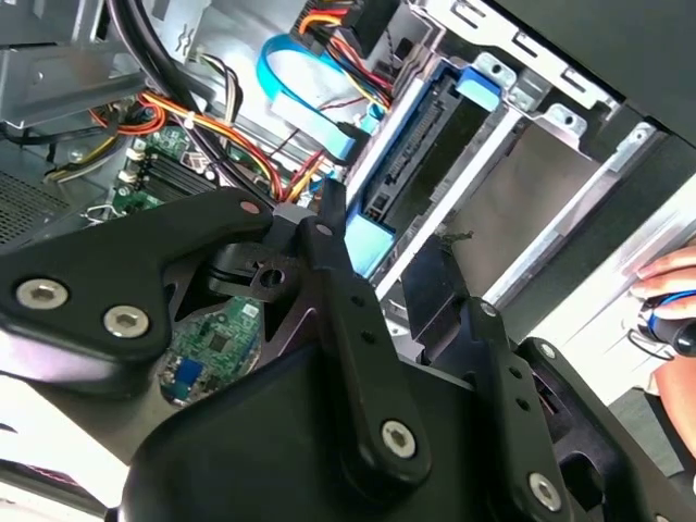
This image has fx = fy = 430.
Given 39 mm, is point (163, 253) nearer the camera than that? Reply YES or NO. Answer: NO
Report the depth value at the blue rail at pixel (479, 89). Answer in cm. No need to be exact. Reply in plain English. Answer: The blue rail at pixel (479, 89) has a depth from the camera of 16 cm.
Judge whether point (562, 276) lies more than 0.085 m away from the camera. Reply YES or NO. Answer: YES
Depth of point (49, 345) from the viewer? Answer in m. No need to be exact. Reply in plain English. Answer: Measured from the camera, point (49, 345) is 0.06 m away.
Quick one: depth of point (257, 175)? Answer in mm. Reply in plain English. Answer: Point (257, 175) has a depth from the camera of 307 mm.
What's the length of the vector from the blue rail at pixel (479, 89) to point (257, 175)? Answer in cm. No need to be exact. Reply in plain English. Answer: As the crow flies, the blue rail at pixel (479, 89) to point (257, 175) is 19 cm.
